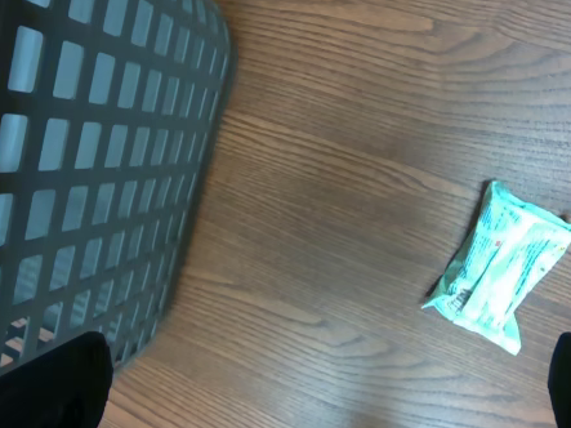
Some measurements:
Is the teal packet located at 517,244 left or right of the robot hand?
Right, I think.
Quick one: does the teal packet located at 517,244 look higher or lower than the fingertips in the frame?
The teal packet located at 517,244 is higher in the frame.
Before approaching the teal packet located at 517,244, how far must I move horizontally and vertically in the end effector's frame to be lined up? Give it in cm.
Move the gripper 15.9 centimeters to the right and 10.3 centimeters down.
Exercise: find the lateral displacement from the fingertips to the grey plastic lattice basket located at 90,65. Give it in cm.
11.4 centimeters to the left.
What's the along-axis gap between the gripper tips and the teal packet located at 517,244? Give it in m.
Roughly 0.223 meters ahead of the tips.
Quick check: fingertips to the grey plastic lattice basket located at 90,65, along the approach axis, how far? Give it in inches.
Estimated 5.7 inches.
